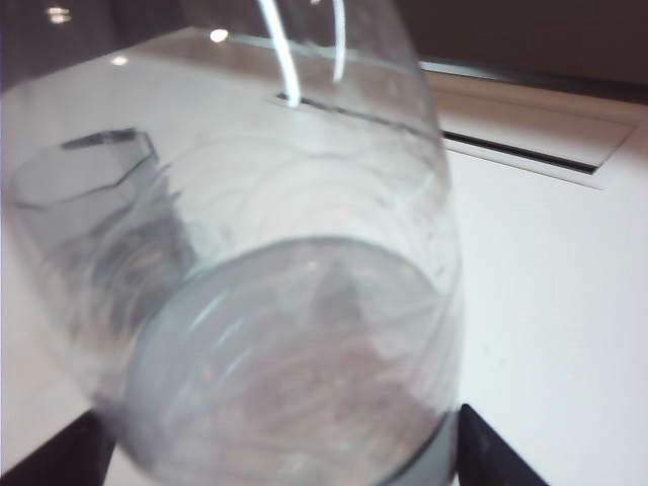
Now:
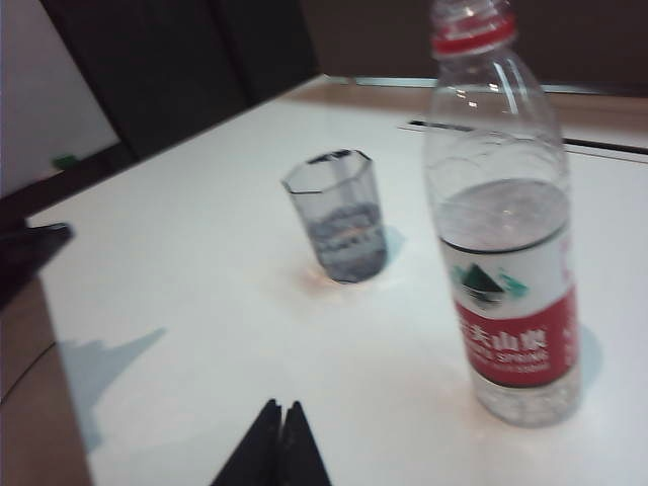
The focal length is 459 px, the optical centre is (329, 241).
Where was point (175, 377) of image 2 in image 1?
out of view
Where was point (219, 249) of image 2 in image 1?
out of view
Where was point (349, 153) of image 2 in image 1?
[134, 136]
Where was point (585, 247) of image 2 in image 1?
[480, 302]
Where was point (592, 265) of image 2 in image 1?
[489, 336]
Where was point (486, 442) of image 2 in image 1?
out of view
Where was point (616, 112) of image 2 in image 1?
[520, 105]
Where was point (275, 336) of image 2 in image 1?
out of view
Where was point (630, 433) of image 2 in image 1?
out of view
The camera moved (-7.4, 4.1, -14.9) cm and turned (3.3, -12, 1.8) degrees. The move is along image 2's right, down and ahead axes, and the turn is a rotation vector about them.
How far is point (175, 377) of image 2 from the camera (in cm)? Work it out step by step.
Match in image 1: out of view, so can't triangulate
Depth ≈ 40.2 cm
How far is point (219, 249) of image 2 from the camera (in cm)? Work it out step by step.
Match in image 1: out of view, so can't triangulate
Depth ≈ 57.4 cm
